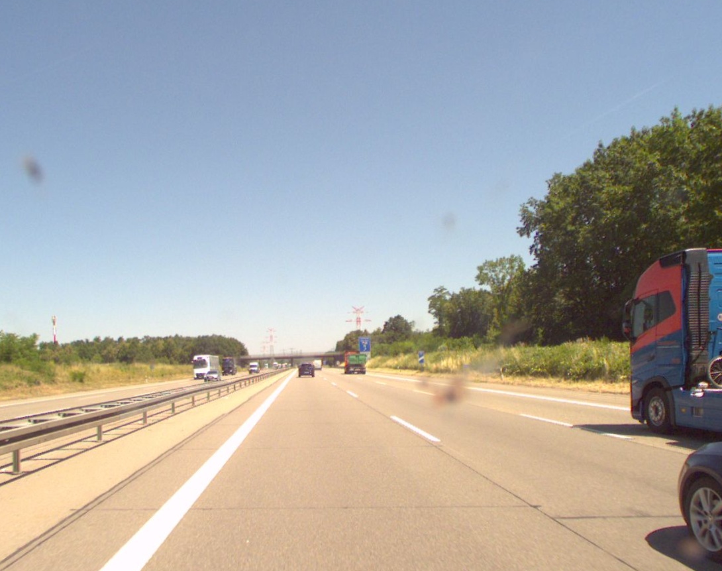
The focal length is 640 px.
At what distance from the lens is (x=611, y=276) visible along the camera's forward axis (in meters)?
60.0

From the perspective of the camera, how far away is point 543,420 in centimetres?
1664

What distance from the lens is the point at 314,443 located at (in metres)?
12.1

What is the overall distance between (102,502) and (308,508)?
7.83 feet

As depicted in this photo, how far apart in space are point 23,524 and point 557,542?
16.2ft

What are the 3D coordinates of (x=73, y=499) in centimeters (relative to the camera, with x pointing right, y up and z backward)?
(-334, -244, -693)

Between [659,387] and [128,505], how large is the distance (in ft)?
37.1

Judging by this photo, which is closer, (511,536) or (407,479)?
(511,536)

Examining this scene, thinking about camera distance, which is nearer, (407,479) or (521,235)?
(407,479)

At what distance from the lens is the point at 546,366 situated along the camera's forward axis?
43070mm

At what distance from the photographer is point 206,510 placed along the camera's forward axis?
6396 millimetres

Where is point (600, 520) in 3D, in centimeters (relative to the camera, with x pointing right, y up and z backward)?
(224, -221, -616)

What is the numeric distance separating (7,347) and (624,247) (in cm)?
5476

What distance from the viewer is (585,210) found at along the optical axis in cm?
5736

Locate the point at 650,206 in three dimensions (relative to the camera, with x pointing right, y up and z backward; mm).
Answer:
(19929, 5133, -48332)

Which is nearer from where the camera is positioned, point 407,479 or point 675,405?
point 407,479

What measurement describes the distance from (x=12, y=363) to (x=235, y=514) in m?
61.0

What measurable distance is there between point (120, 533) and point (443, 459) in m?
5.71

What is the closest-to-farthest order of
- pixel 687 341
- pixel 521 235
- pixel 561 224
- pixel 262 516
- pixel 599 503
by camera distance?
pixel 262 516 → pixel 599 503 → pixel 687 341 → pixel 561 224 → pixel 521 235

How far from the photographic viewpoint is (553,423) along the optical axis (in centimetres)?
1580

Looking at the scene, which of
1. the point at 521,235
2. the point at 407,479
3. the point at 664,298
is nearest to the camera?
the point at 407,479

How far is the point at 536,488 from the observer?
7.72 m

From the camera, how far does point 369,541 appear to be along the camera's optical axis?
5.29 metres
